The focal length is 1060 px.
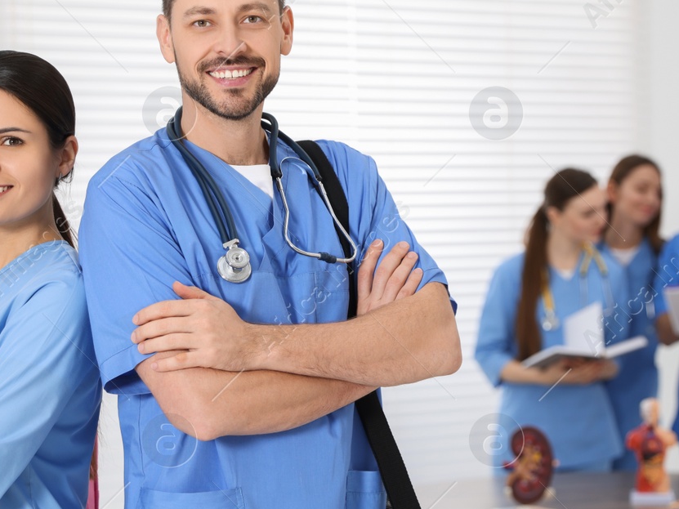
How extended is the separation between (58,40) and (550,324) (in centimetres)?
187

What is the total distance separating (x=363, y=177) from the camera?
1634mm

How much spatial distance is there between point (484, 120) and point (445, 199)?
360 millimetres

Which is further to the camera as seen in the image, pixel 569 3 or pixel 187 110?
pixel 569 3

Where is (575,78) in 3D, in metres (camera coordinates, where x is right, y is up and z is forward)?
(0.98, 0.73, 4.41)

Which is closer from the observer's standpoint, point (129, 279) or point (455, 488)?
point (129, 279)

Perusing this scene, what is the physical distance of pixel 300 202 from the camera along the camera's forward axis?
1.54 m

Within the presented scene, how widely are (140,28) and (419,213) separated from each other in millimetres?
1238

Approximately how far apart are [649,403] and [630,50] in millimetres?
2286

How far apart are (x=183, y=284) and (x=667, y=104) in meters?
3.66

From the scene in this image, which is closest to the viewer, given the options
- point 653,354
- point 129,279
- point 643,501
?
point 129,279

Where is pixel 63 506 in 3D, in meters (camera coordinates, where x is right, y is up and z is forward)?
(-0.37, -0.34, 1.41)

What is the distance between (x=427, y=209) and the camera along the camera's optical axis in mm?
4077

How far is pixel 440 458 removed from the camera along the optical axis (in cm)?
397

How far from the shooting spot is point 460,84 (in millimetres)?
4124

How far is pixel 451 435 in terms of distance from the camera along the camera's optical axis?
13.1 feet

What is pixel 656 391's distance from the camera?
11.8ft

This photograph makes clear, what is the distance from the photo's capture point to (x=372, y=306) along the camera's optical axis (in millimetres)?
1522

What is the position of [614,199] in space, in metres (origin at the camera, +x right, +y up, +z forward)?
(0.94, 0.19, 3.64)

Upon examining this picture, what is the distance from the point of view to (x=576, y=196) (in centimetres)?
339

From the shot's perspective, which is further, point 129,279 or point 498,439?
point 498,439

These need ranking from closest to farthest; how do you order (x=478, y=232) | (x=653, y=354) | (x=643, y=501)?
(x=643, y=501)
(x=653, y=354)
(x=478, y=232)

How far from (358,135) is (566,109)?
3.26 feet
